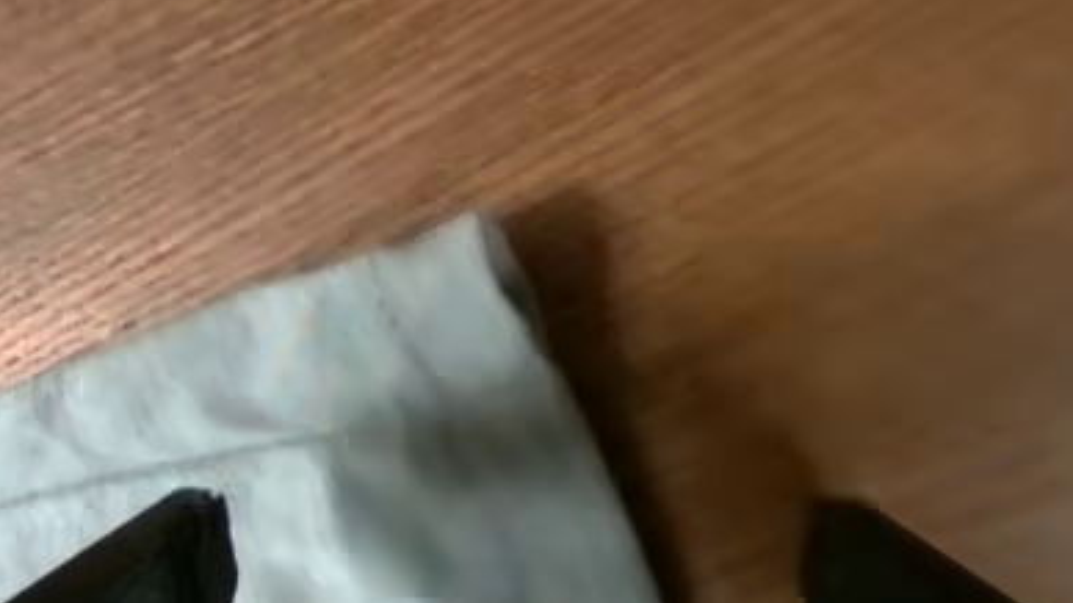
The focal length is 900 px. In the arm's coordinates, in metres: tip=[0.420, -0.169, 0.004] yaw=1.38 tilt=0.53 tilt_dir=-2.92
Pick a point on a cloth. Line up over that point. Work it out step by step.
Cloth: pixel (336, 416)
Where the gripper would land: (538, 507)
Error right in the picture ≈ -0.027 m
Error up in the picture ≈ 0.009 m
Picture right, in the arm's axes = (cos(yaw), sin(yaw)) = (cos(1.38), sin(1.38)) = (0.190, 0.982)
Picture up, in the arm's axes = (-sin(yaw), cos(yaw)) = (-0.982, 0.190)
Move = error right * picture right + error up * picture up = -0.027 * (0.190, 0.982) + 0.009 * (-0.982, 0.190) = (-0.014, -0.025) m
Goal = tip + move = (0.420, -0.169) + (-0.014, -0.025) = (0.406, -0.194) m
Length of the move = sqrt((-0.014)^2 + (-0.025)^2) = 0.029 m
Lined up already (within 0.02 m)? 0.029 >= 0.02, so no
